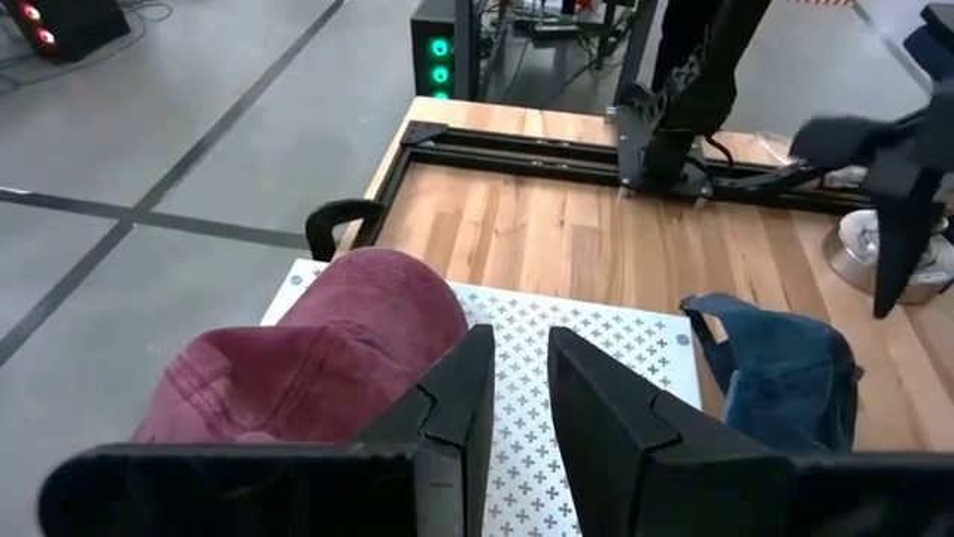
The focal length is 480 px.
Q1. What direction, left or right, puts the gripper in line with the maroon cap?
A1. left

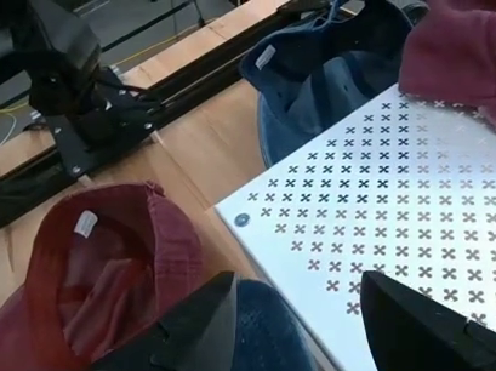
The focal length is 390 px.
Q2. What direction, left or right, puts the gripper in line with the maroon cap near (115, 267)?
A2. left

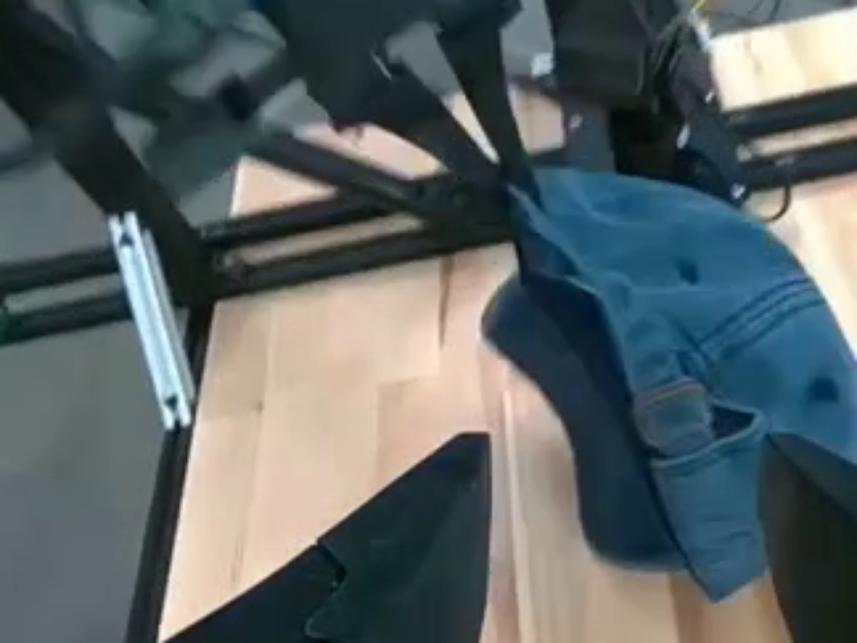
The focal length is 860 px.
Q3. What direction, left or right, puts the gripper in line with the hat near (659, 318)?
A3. right

